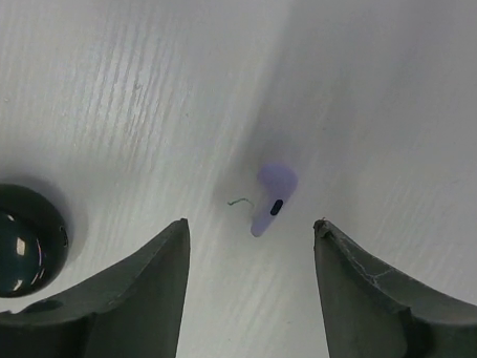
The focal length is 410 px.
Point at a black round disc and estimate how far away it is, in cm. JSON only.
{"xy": [3, 238], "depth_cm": 16.0}
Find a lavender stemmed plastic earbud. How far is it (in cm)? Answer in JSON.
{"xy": [279, 180], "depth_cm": 16.6}
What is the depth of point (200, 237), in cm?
17.9
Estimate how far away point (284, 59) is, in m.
0.16
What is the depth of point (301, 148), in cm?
16.6
